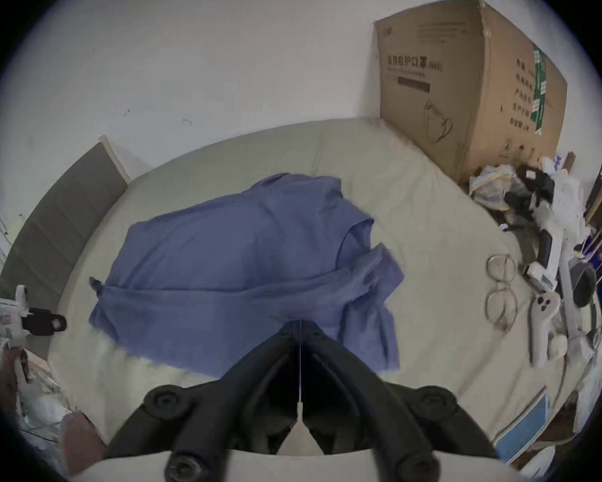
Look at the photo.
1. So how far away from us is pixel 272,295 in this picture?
0.249 meters
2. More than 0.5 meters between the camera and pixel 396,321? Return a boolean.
False
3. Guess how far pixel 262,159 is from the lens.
0.553 meters
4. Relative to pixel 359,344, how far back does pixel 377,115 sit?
0.558 meters
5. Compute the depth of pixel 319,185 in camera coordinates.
0.356 meters
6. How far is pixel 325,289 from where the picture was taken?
0.235 meters
